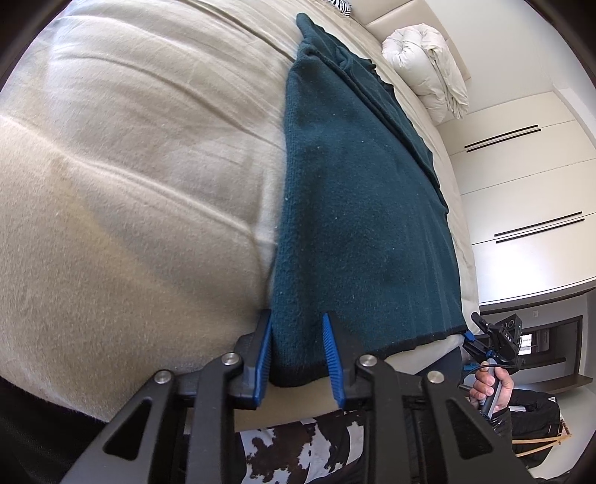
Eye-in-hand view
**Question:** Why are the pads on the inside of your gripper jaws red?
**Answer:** The pads on the inside of my gripper jaws are blue, not red.

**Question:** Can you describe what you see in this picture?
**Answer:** A gripper with two jaws is at the edge of a dark teal cloth spread on a beige bed-like surface, with white cabinets in the background and a person's hand holding another device at the right.

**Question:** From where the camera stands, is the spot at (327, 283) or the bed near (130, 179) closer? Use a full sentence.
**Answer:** Comparing how far the spot at (327, 283) and the bed near (130, 179) are from the camera, the nearer is the bed near (130, 179).

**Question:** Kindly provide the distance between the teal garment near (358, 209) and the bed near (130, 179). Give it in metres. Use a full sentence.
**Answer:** Taking depth into account, the teal garment near (358, 209) and the bed near (130, 179) are 0.158 metres apart.

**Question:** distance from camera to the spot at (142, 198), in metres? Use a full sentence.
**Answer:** The camera is separated from the spot at (142, 198) by 0.077 metres.

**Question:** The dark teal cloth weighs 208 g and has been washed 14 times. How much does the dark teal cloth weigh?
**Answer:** 208 g

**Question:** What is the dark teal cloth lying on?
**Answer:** The dark teal cloth is lying on a large surface covered in beige fabric, like a bed.

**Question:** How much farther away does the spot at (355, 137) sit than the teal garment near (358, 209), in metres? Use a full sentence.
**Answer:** Measured from the camera, the spot at (355, 137) sits behind the teal garment near (358, 209) by 0.039 metres.

